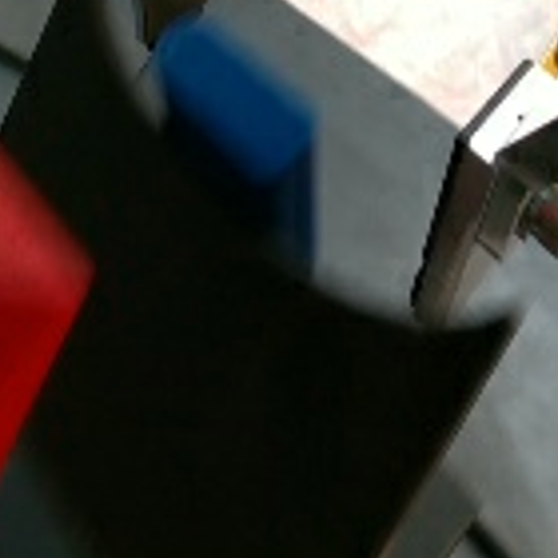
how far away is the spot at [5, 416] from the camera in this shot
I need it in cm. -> 6.6 cm
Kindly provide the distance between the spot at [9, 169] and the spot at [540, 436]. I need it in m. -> 0.283 m
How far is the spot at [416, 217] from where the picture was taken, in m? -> 0.413 m
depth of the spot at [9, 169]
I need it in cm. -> 15.0 cm
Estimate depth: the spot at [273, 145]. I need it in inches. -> 4.5 in
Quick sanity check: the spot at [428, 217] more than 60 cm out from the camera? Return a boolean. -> False
